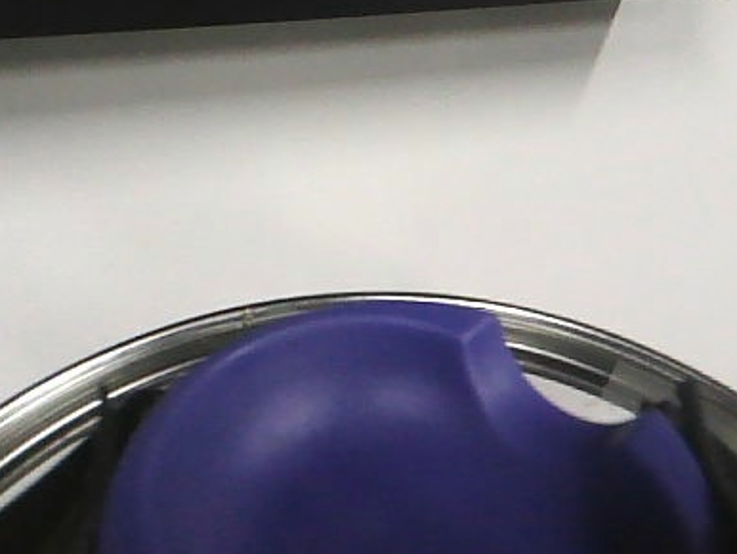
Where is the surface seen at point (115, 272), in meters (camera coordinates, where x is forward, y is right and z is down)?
(0.405, -0.107, -0.002)

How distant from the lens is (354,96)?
42.5 centimetres

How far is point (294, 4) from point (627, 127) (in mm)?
255

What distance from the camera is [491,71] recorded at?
1.490 feet

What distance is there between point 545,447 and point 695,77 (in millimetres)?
470

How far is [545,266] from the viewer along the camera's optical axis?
0.526 meters

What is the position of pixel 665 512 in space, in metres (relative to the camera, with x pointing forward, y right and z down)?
(0.094, 0.029, 0.023)

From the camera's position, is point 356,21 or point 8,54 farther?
point 356,21

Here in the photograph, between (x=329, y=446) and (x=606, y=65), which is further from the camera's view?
(x=606, y=65)

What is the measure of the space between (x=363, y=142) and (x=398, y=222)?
0.160 feet

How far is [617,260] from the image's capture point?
1.811 feet

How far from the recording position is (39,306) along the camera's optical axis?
395mm

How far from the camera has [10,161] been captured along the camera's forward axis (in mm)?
365

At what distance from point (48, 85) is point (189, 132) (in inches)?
2.34

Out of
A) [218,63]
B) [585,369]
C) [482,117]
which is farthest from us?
[482,117]

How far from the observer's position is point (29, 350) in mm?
402

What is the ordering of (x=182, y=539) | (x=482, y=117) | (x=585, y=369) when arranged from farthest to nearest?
(x=482, y=117)
(x=585, y=369)
(x=182, y=539)

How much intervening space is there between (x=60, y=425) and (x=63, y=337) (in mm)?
320

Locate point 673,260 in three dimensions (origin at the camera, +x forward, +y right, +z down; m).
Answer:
(0.575, 0.188, -0.010)

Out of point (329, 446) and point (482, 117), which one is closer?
point (329, 446)

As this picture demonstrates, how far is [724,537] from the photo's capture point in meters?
0.104

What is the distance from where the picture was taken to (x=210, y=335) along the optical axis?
175mm

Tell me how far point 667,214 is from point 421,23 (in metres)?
0.217
